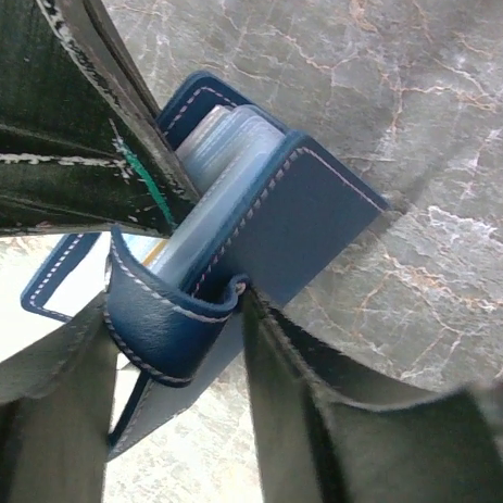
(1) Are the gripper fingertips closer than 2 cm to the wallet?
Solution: No
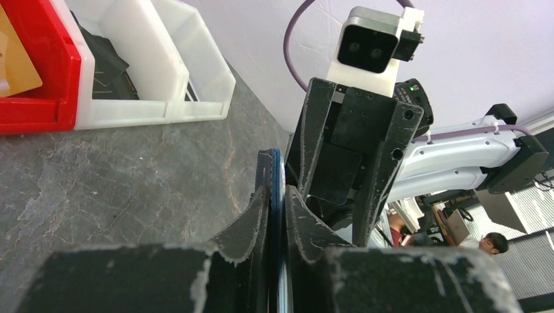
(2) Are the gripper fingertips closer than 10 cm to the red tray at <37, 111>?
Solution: No
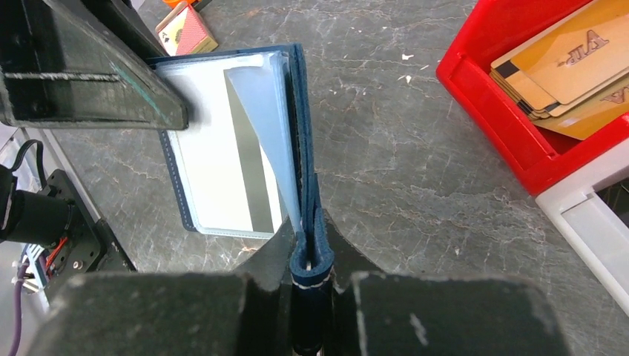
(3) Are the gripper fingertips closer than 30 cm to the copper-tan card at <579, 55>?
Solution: Yes
